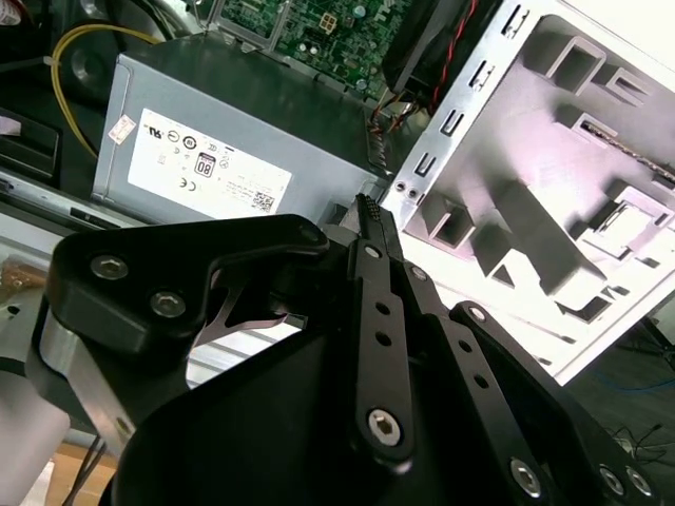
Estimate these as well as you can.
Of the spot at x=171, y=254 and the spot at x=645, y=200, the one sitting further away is the spot at x=645, y=200.
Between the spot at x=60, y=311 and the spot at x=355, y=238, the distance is 8 centimeters.
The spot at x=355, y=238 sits 13 centimeters from the camera.
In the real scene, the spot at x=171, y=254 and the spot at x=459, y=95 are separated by 14 centimeters, point to point.
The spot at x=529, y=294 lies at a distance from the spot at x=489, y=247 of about 10 centimeters.
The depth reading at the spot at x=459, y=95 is 18 centimeters.
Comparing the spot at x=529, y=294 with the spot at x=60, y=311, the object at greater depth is the spot at x=529, y=294.
